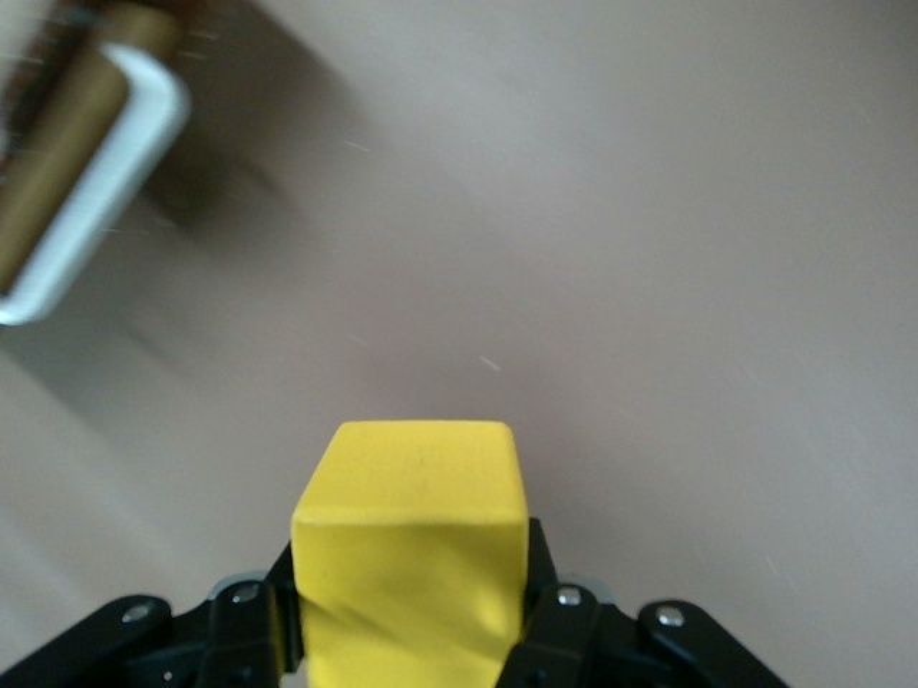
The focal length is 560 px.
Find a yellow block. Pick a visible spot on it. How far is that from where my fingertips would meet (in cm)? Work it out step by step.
Where the fingertips would meet: at (426, 548), depth ≈ 16.4 cm
Yellow block: at (412, 519), depth ≈ 11.4 cm
Forward = object depth − fingertip depth = 11.4 − 16.4 = -5.0 cm
Right of the fingertips ≈ 0.1 cm
Down from the fingertips ≈ -2.4 cm
Total distance = √(forward² + right² + down²) = √((-5.0)² + 0.1² + (-2.4)²) = 5.5 cm
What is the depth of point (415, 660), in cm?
12.0
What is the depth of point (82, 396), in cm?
47.0
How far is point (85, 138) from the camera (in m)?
0.294
